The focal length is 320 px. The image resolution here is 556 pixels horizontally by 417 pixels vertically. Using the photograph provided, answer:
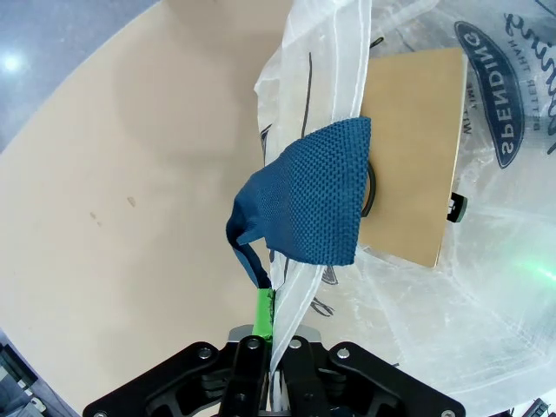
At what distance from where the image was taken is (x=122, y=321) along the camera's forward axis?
0.375 m

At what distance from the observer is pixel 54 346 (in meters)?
0.373

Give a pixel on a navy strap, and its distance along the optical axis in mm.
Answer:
(304, 195), 91 mm

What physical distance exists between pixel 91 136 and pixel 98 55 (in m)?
0.106

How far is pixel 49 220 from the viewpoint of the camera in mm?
343

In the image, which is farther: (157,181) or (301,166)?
(157,181)

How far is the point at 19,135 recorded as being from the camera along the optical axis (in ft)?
1.047

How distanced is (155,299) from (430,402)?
0.369 m

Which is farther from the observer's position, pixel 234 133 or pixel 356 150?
pixel 234 133

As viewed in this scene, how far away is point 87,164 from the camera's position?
33.8cm

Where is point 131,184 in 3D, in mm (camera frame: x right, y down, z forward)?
(-174, -34, 347)

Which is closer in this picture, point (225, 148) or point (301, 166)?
point (301, 166)

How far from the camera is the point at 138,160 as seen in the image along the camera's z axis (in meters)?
0.343

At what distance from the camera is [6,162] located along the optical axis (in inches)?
12.69

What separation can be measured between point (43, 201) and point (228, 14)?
1.106ft

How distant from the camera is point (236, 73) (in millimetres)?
336

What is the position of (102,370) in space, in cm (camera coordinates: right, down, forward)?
(-26.6, 24.0, 38.6)

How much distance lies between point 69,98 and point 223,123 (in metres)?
0.210
